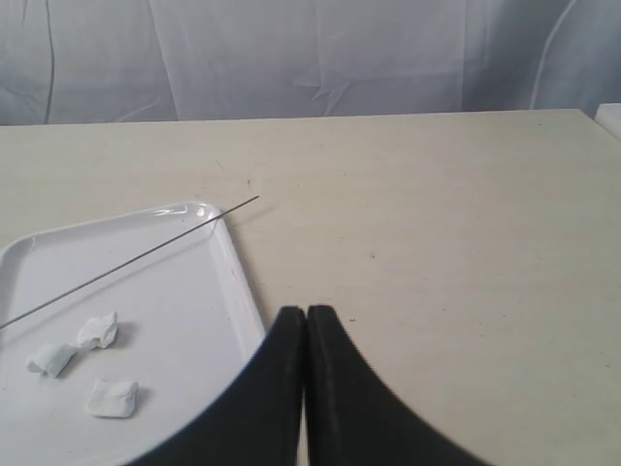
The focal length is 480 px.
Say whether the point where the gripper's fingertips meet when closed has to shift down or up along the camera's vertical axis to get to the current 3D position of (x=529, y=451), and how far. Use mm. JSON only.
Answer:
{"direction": "down", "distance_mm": 103}

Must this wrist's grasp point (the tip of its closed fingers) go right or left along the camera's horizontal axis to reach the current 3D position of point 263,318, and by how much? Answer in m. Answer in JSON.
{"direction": "left", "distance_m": 0.034}

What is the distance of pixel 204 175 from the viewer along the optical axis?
0.556 m

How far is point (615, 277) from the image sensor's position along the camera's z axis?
387 mm

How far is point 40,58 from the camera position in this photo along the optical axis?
795 mm

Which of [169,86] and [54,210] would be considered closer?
[54,210]

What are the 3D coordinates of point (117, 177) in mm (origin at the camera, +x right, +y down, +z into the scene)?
(-222, -41, 560)

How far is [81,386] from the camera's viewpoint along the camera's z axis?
320 millimetres

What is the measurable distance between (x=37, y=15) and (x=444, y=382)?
79.0cm

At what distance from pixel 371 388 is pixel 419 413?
9.53 inches

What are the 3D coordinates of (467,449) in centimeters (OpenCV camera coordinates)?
(9.1, 13.5, 27.6)

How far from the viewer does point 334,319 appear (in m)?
0.106

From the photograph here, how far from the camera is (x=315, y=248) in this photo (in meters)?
0.434

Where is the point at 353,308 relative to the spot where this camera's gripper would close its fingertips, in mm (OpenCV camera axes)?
(35, 42, 249)

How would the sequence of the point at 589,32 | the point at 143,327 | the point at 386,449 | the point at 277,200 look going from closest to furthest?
the point at 386,449, the point at 143,327, the point at 277,200, the point at 589,32

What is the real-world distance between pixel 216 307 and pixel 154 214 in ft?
0.494

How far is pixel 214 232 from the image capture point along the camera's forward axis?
0.452m

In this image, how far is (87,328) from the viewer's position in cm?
35.3

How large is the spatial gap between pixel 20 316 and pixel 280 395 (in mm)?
367

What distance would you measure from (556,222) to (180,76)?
0.601m

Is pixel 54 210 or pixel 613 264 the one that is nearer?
pixel 613 264

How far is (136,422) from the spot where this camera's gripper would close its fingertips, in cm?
22.8

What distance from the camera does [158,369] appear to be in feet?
1.078

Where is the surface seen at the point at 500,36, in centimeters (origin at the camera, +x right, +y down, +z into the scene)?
(28.3, -26.1, 71.5)

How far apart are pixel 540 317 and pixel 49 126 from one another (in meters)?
0.674

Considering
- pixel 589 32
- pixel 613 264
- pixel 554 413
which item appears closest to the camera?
pixel 554 413

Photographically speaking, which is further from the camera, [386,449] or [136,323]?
[136,323]
